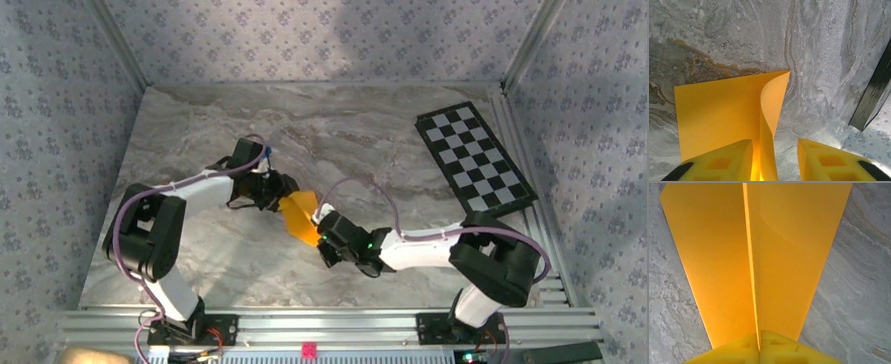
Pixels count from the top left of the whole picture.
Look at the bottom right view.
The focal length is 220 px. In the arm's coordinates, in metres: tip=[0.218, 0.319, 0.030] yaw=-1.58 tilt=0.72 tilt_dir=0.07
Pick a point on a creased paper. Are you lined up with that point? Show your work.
Creased paper: at (785, 207)
Going straight down, the gripper lands at: (762, 340)
Error right in the image ≈ 0.014 m
Error up in the image ≈ 0.066 m
Image right, in the arm's axes = (cos(yaw), sin(yaw)) = (cos(-1.58), sin(-1.58)) = (-0.009, -1.000)
Image up, in the arm's axes = (-sin(yaw), cos(yaw)) = (1.000, -0.009)
Move = error right × image right + error up × image up = 0.014 × (-0.009, -1.000) + 0.066 × (1.000, -0.009) = (0.066, -0.015) m
Target = tip + move = (0.218, 0.319) + (0.066, -0.015) = (0.284, 0.304) m
Distance to move = √(0.066² + (-0.015)²) = 0.068 m
Lined up (within 0.02 m)? 0.068 ≥ 0.02, so no
